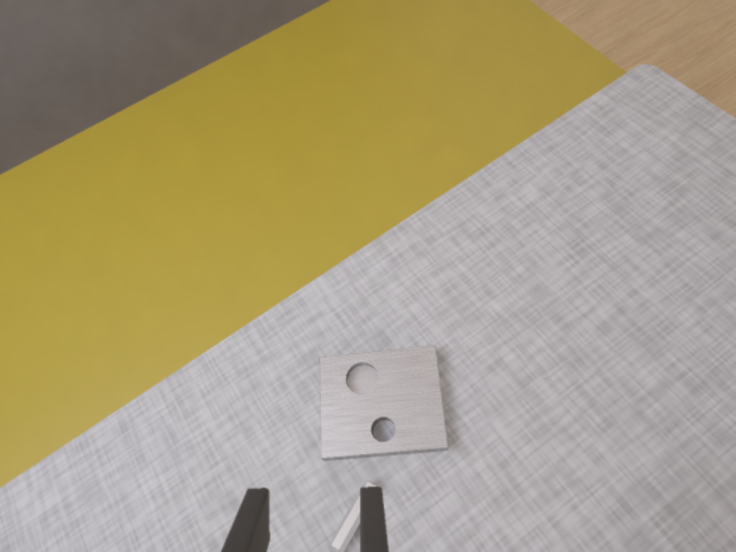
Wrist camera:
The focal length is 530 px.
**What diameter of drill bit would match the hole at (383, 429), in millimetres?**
14

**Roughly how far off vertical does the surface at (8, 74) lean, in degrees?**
0

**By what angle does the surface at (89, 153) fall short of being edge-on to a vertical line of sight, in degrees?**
90

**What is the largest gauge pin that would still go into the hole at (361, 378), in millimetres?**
19

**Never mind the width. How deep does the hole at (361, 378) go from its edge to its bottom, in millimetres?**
6

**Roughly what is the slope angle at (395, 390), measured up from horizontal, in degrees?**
0

